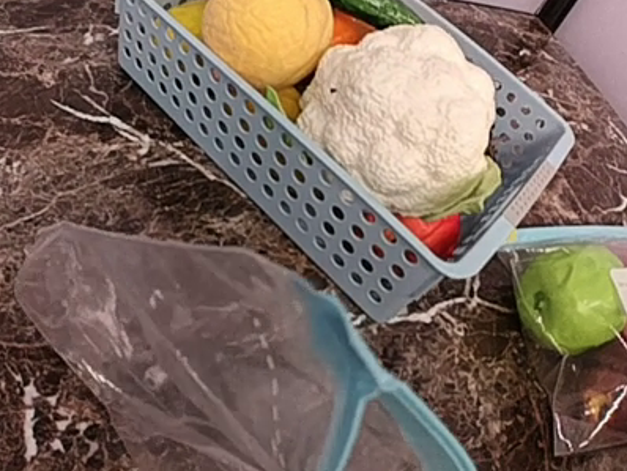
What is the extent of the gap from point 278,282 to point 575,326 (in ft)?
0.602

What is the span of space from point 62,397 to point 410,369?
197 mm

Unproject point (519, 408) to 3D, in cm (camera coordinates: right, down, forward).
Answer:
(13.4, 11.3, 32.3)

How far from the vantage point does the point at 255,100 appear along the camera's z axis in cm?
27.7

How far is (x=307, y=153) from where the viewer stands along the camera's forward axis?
0.271 meters

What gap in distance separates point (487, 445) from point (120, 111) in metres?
0.325

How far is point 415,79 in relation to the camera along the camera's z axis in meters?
0.249

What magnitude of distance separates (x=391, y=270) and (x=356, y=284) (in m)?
0.034

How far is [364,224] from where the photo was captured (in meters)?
0.279

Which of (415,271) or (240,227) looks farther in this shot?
(240,227)

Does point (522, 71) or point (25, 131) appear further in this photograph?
point (522, 71)

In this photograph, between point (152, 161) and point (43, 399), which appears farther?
point (152, 161)

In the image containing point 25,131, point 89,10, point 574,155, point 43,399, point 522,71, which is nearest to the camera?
point 43,399

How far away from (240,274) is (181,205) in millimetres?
70

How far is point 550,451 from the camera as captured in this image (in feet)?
1.023

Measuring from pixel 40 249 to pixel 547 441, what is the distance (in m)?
0.333

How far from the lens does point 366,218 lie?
277 millimetres

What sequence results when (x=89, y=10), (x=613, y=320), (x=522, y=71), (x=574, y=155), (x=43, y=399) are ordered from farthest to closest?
1. (x=522, y=71)
2. (x=574, y=155)
3. (x=89, y=10)
4. (x=613, y=320)
5. (x=43, y=399)

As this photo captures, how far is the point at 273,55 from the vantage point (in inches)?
10.92

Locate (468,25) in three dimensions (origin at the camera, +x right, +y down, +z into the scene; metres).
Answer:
(0.188, -0.249, 0.597)

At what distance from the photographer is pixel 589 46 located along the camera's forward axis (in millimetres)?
715

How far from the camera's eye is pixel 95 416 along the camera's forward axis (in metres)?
0.241

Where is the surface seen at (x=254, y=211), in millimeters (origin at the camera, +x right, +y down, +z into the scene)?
(-37, -15, 341)
